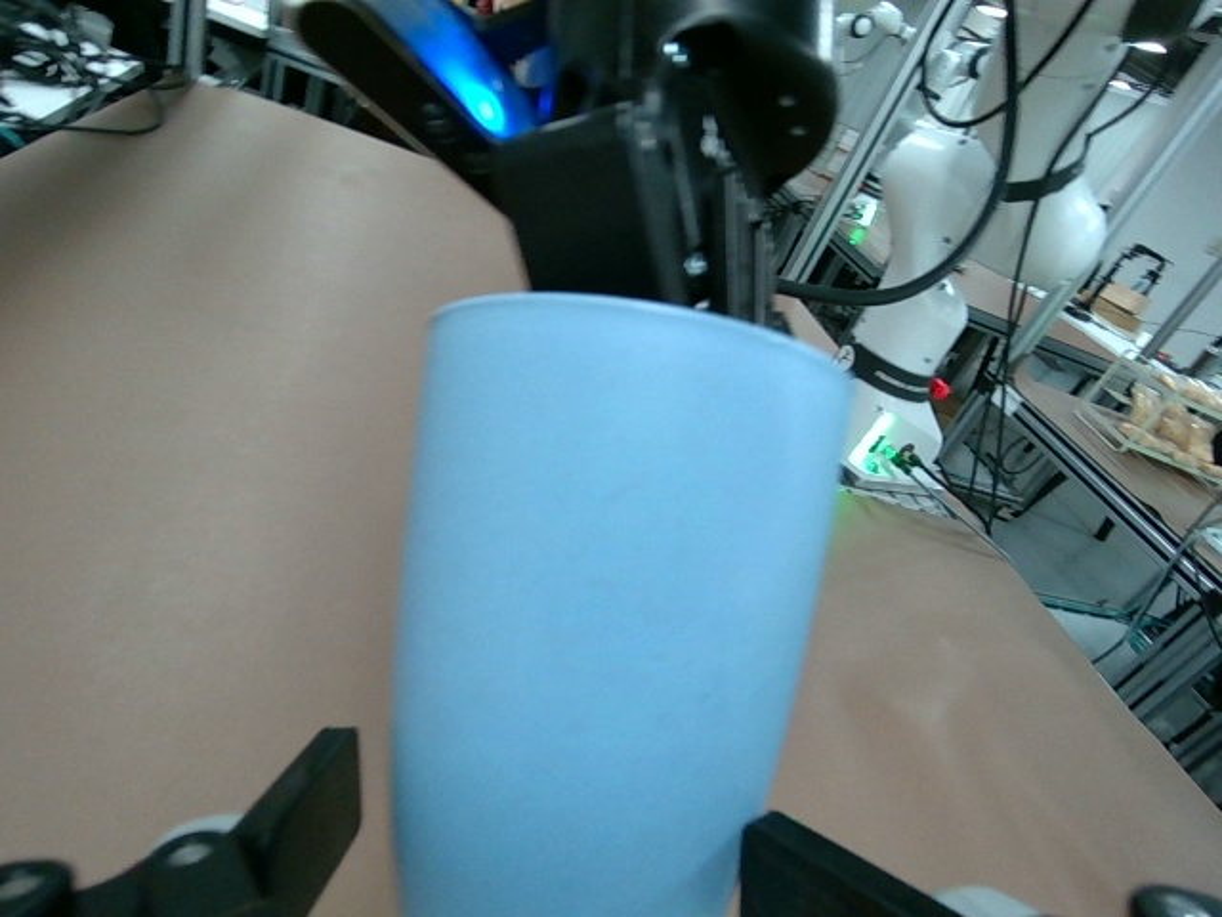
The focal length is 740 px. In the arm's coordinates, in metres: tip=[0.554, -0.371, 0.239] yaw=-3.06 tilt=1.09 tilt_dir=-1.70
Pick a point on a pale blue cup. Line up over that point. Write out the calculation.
Pale blue cup: at (611, 612)
Spot straight below the gripper: (570, 746)
Offset right in the picture ≈ -0.010 m (measured in the arm's xy plane; from this camera angle, the point appears right of the landing spot)
Offset up in the picture ≈ -0.011 m (measured in the arm's xy plane; from this camera angle, the point appears above the landing spot)
Picture right, in the arm's axes = (cos(yaw), sin(yaw)) = (cos(-3.06), sin(-3.06)) = (-0.997, -0.082)
Picture up, in the arm's axes = (-sin(yaw), cos(yaw)) = (0.082, -0.997)
Move = offset right × picture right + offset up × picture up = -0.010 × (-0.997, -0.082) + (-0.011) × (0.082, -0.997) = (0.009, 0.012) m
Goal = tip + move = (0.554, -0.371) + (0.009, 0.012) = (0.563, -0.359) m
Distance to move = √(0.009² + 0.012²) = 0.015 m
Lined up to begin with (within 0.02 m)? 0.015 < 0.02, so yes
